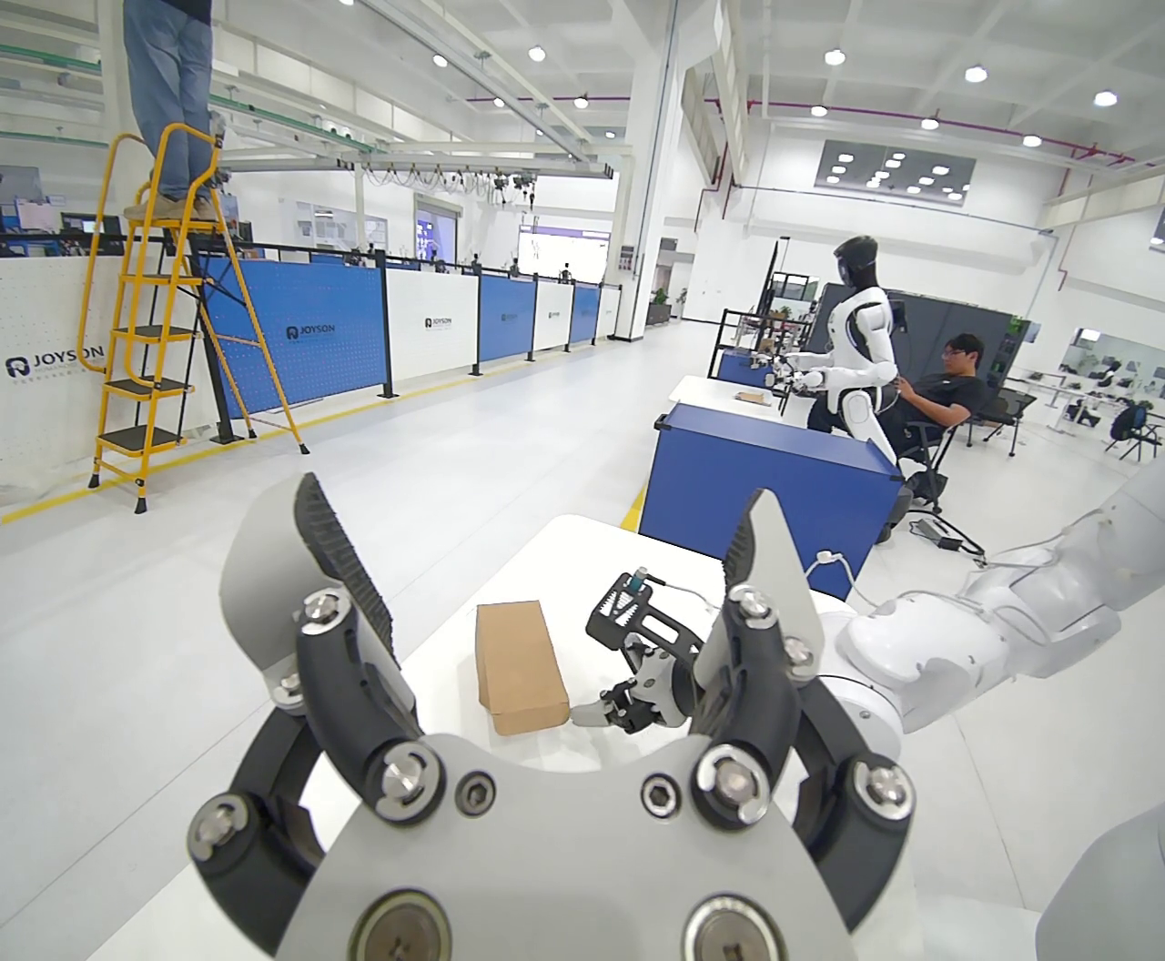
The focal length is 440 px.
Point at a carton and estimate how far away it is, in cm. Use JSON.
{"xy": [520, 662], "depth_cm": 47.6}
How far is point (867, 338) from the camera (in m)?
2.034
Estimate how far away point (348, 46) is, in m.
4.868
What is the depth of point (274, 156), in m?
5.571
